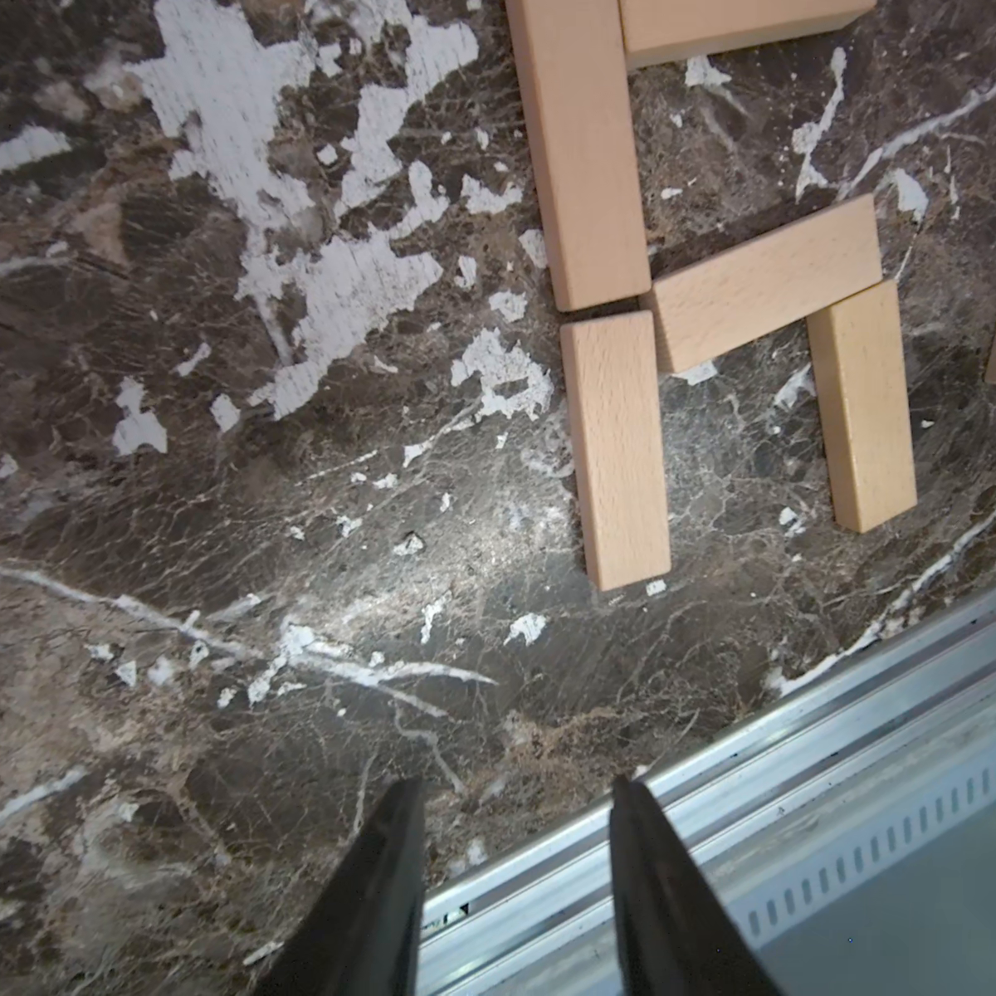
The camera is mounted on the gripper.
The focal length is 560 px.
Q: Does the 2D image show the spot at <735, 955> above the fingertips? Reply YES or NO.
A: NO.
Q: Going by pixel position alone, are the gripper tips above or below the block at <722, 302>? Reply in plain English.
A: In the 2D image, the gripper tips are below the block at <722, 302>.
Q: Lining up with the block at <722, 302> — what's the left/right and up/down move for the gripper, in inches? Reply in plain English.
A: To face the block at <722, 302> head-on, the hand should translate 2.7 inches to the right and 2.3 inches up.
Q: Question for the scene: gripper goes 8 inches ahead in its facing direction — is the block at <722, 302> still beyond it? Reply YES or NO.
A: NO
